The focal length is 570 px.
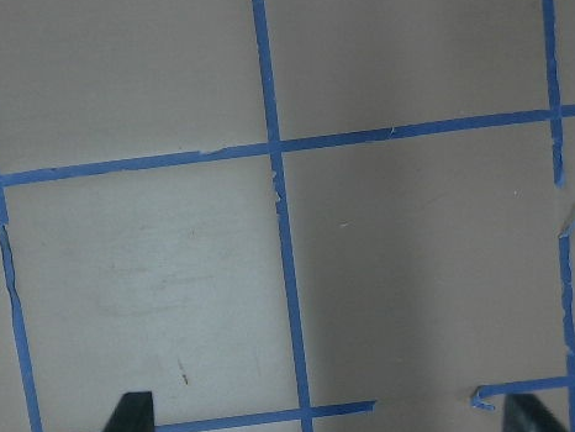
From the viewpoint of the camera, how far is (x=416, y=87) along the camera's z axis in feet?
1.585

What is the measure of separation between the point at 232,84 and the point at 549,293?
33.1 centimetres

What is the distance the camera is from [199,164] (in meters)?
0.486

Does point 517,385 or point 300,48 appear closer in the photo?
point 300,48

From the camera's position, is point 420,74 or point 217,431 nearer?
point 420,74

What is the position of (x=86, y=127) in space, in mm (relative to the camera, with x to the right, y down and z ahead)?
(-169, -75, 480)

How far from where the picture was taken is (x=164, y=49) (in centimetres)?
47.3

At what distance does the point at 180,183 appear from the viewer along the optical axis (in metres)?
0.488

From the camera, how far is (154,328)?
50.3 cm

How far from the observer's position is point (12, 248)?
1.611 feet

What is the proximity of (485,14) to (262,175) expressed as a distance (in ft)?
0.758

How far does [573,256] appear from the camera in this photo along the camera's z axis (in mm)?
505

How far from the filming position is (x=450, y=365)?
0.514m

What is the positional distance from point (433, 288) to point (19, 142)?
1.238 feet

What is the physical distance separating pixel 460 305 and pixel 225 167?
0.239 meters

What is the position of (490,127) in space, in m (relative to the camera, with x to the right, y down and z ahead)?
(0.173, -0.075, 0.489)

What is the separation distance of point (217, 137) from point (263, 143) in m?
0.039

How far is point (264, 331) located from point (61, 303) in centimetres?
17.9

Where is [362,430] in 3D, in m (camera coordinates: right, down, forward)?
(0.067, 0.192, 0.519)

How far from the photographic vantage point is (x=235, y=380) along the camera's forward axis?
51.1 centimetres

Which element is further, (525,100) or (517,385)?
(517,385)
